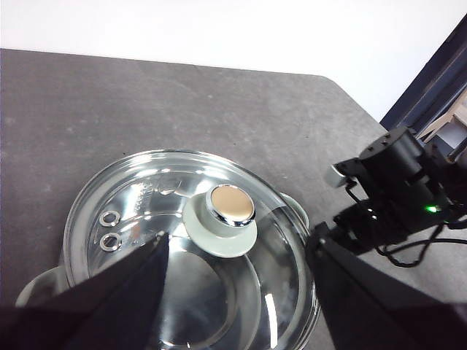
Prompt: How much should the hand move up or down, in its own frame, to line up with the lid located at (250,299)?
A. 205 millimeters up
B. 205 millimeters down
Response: B.

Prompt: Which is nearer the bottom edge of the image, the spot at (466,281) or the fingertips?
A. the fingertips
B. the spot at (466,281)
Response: B.

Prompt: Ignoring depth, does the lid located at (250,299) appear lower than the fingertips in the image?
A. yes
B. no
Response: A.

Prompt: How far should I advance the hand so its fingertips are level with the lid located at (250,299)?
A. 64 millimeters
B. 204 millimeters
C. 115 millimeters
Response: B.

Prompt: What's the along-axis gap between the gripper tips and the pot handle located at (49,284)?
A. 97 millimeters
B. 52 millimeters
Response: A.

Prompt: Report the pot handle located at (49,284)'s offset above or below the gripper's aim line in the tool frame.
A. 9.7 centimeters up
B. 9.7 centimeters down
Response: B.

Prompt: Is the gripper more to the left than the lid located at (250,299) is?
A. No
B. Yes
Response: B.

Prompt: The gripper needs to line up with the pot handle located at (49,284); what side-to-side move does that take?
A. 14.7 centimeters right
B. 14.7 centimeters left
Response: B.

